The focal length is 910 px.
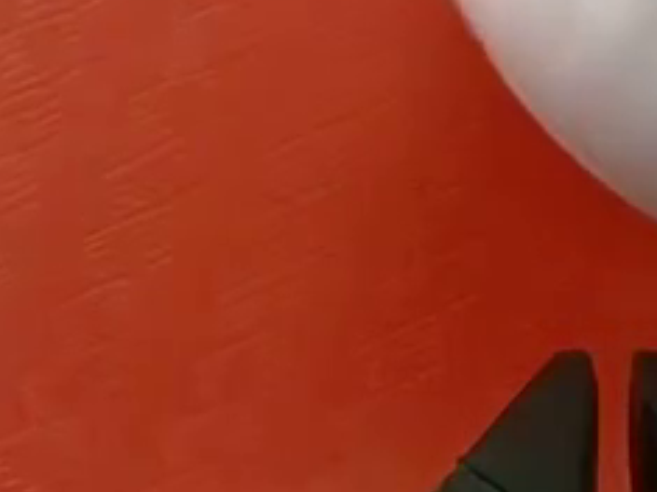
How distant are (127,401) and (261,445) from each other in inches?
0.90

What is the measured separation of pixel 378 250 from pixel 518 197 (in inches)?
0.99

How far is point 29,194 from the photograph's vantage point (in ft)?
0.526

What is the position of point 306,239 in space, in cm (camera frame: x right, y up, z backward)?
(-0.3, 0.1, -15.5)

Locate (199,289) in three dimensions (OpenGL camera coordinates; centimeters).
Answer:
(-2.0, -0.7, -15.7)

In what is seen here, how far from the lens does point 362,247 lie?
0.154 meters

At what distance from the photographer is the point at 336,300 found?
154 mm

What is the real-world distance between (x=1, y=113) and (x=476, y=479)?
116mm

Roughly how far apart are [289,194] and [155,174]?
0.071 feet

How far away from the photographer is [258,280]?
156mm

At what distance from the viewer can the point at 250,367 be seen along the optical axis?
15.6 cm

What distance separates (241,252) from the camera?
0.156 metres

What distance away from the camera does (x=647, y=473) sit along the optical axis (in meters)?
0.087

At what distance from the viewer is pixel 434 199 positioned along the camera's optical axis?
5.99 inches

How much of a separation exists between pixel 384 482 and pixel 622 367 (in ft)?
0.146

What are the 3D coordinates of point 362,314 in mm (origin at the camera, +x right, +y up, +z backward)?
(6, -11, -154)

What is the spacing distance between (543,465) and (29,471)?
11.1 centimetres

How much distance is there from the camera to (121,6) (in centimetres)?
15.8
